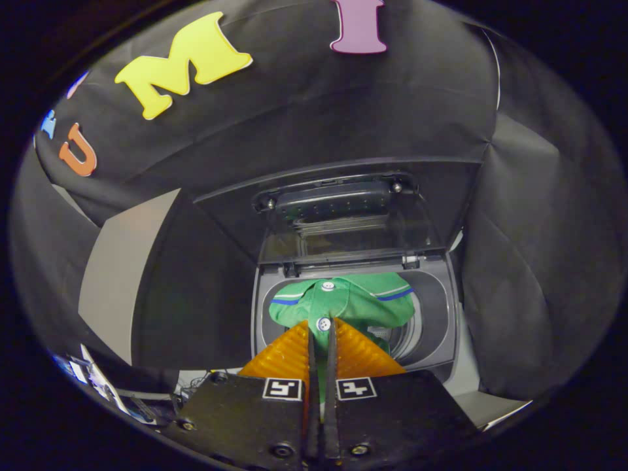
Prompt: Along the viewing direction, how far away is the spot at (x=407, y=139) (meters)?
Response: 0.553 meters

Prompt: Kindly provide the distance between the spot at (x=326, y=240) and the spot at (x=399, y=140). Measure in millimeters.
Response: 503 millimeters

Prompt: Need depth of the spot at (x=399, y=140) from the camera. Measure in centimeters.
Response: 57.2 centimeters

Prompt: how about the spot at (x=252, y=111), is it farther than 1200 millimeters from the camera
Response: no

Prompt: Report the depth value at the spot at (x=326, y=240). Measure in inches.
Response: 12.8 inches

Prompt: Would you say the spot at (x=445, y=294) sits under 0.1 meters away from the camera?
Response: no

